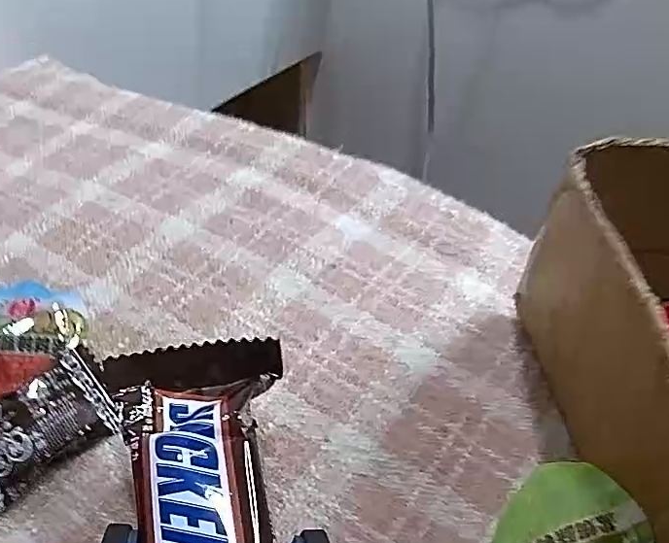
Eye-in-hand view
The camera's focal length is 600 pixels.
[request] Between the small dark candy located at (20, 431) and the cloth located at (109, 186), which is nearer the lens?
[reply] The small dark candy.
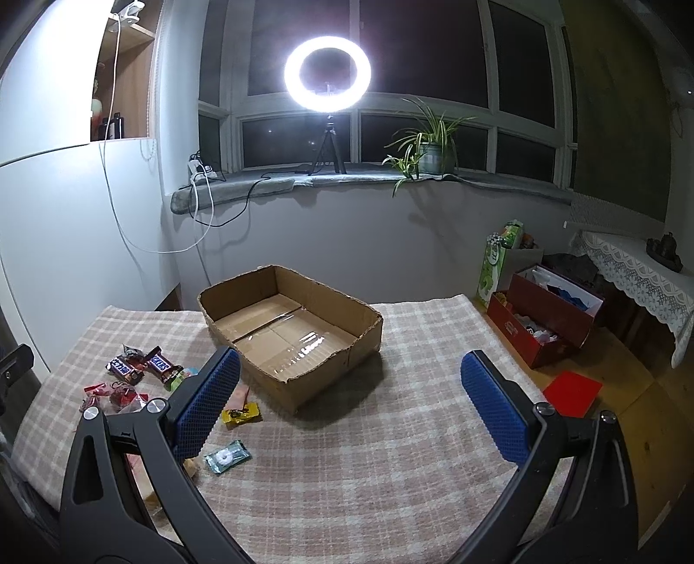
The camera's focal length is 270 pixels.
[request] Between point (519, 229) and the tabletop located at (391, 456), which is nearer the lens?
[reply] The tabletop located at (391, 456).
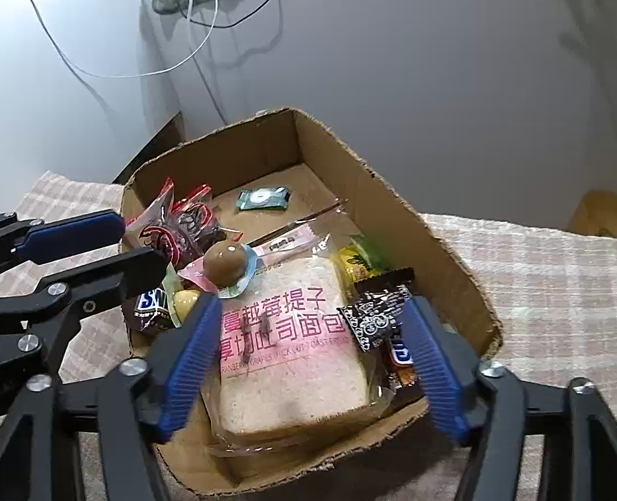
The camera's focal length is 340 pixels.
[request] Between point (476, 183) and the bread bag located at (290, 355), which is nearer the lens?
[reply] The bread bag located at (290, 355).
